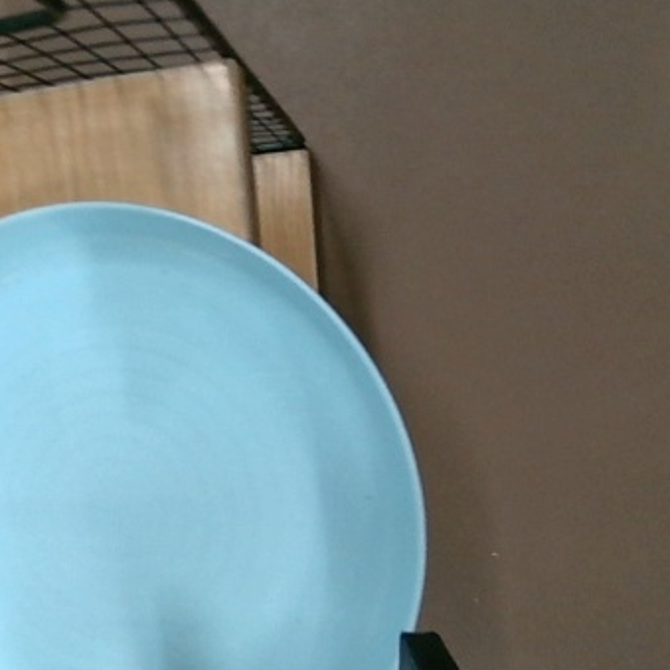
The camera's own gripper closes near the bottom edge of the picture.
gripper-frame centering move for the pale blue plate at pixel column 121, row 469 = left: 1.9 cm, up: 2.3 cm
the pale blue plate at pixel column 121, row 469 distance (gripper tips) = 7.1 cm
